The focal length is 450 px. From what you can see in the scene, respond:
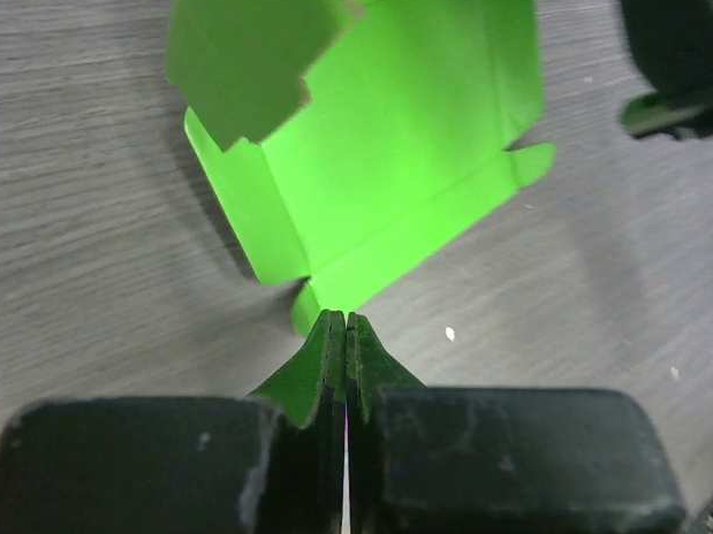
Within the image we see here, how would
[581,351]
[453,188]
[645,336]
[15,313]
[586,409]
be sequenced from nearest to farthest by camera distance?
[586,409], [15,313], [453,188], [581,351], [645,336]

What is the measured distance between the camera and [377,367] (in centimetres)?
9.6

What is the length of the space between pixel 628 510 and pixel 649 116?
127mm

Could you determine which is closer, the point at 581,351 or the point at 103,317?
the point at 103,317

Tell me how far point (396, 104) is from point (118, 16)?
10.5 centimetres

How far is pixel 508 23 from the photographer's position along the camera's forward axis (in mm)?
214

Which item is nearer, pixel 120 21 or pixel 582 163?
pixel 120 21

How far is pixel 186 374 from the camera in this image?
0.517ft

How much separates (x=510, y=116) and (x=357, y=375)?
180mm

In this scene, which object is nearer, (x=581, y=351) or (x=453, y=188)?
(x=453, y=188)

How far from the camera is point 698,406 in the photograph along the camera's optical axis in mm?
304

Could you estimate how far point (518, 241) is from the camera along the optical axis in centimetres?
23.2

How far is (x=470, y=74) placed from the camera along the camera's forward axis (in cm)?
20.6

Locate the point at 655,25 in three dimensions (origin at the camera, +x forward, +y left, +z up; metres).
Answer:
(0.099, -0.066, 0.053)

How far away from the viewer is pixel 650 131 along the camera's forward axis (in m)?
0.128

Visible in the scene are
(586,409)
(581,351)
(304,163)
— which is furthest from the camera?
(581,351)

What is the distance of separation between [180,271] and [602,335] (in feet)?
0.761

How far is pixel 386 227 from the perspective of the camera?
191 millimetres

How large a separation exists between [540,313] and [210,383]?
0.169 m

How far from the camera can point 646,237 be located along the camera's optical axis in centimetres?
28.2

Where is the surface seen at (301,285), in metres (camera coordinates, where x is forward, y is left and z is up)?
(0.179, 0.022, -0.008)

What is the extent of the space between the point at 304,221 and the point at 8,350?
103 millimetres

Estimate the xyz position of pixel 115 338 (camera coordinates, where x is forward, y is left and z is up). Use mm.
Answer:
(148, 79, -24)
